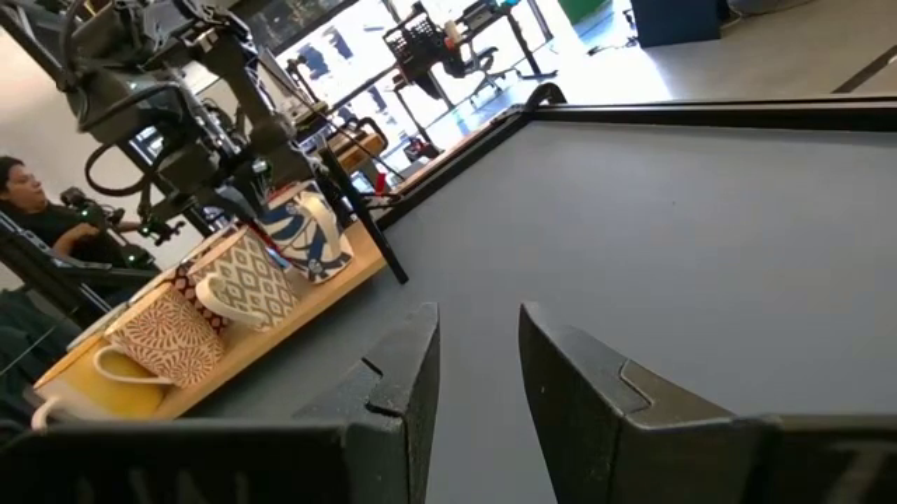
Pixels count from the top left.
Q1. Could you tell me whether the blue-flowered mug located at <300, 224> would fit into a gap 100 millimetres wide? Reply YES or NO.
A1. YES

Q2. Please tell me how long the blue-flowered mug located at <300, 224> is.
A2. 112 millimetres

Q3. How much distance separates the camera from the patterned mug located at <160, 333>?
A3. 507 millimetres

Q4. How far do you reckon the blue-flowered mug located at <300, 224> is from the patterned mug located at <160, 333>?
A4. 198 millimetres

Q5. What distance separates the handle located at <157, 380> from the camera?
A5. 508 millimetres

